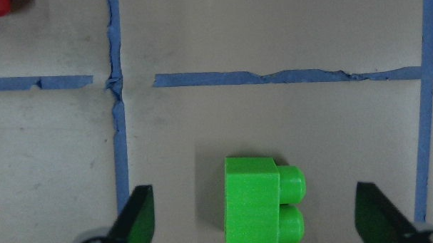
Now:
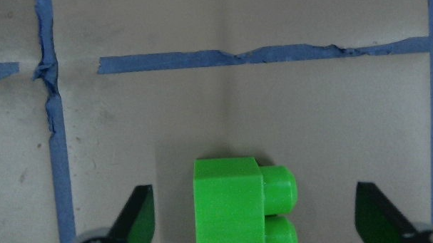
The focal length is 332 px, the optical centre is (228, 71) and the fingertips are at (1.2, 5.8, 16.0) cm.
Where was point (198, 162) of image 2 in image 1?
[228, 160]
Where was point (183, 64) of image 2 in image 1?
[220, 81]
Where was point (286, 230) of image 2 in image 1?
[295, 216]
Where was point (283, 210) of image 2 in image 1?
[294, 201]
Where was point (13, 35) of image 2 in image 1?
[89, 54]
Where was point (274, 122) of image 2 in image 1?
[290, 130]
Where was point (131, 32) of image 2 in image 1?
[180, 55]
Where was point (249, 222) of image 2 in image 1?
[267, 208]
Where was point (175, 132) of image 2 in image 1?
[211, 134]
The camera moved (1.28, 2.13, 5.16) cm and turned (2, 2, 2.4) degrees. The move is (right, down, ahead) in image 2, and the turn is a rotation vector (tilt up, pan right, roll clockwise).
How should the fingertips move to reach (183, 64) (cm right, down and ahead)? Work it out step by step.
In image 1: (220, 81)
Lens distortion: small
With the camera's turn undone = (220, 81) rotated by (-2, -2, -2.4) degrees = (209, 93)
Shift in y = 93 − 64 = 29 px
Pixels from centre = 93 − 71 = 22 px
Depth = (focal length × move down − pixels from centre × move ahead) ÷ shift = (332 × 2.13 − 22 × 5.16) ÷ 29 = (707.16 − 113.52) ÷ 29 = 593.64 ÷ 29 = 20.5 cm
Right of the camera = (x − centre x) × depth ÷ focal length = (183 − 228) × 20.5 ÷ 332 = -2.8 cm
Down from the camera = (y − centre y) × depth ÷ focal length = (64 − 71) × 20.5 ÷ 332 = -0.4 cm
Offset = (right, down, depth) − fingertips = (-2.8, -0.4, 20.5) − (1.2, 5.8, 16.0) = (-4.0, -6.2, 4.5) cm
Would closing now pinch that exact spot? no
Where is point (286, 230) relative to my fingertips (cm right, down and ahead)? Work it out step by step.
In image 1: (295, 216)
Lens distortion: small
With the camera's turn undone = (295, 216) rotated by (-2, -2, -2.4) degrees = (290, 226)
Shift in x = 290 − 286 = 4 px, too small to triangulate
Depth by eye ≈ 19.0 cm
Right of the camera = (x − centre x) × depth ÷ focal length = (286 − 228) × 19.0 ÷ 332 = 3.3 cm
Down from the camera = (y − centre y) × depth ÷ focal length = (230 − 71) × 19.0 ÷ 332 = 9.1 cm
Offset = (right, down, depth) − fingertips = (3.3, 9.1, 19.0) − (1.2, 5.8, 16.0) = (2.1, 3.3, 3.0) cm
Would closing now pinch that exact spot? no
